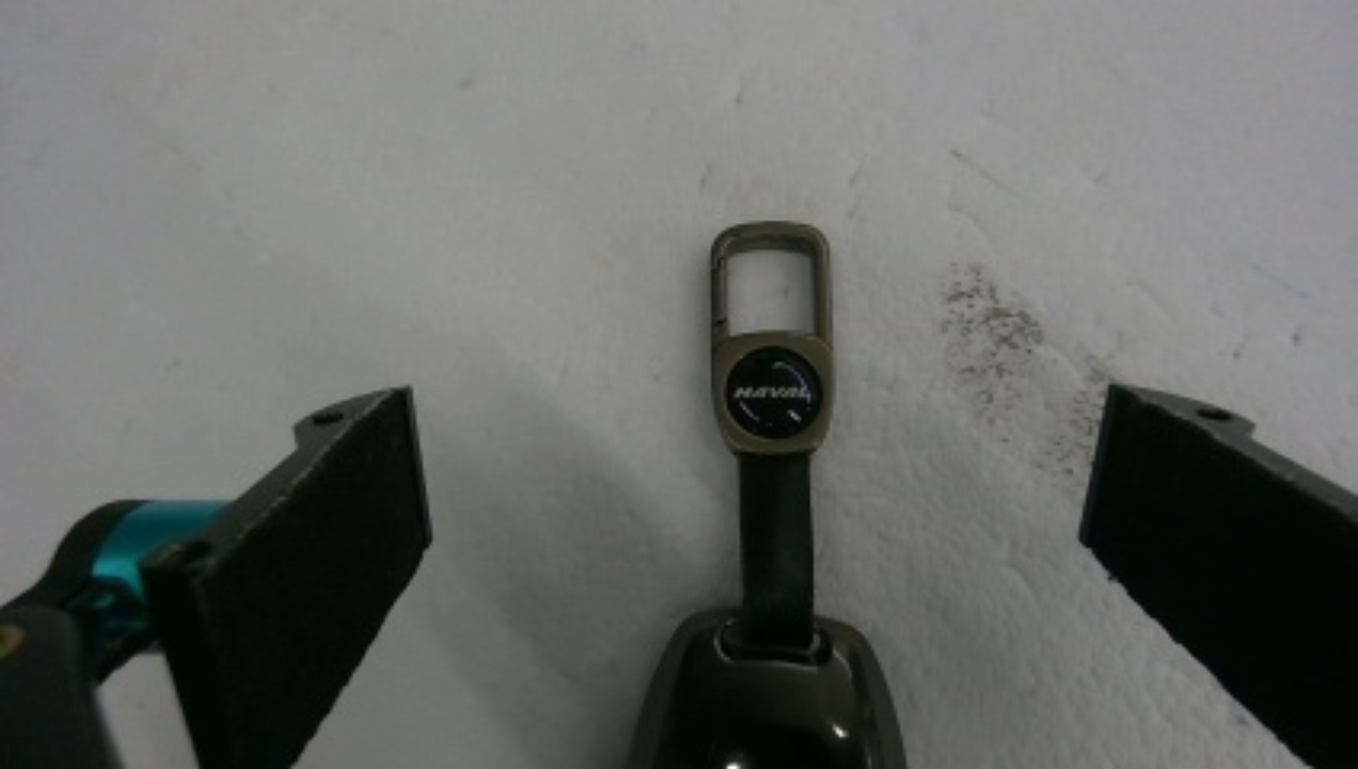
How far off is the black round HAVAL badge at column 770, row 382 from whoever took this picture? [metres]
Around 0.12 metres.

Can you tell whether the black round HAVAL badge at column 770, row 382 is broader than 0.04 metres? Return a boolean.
false

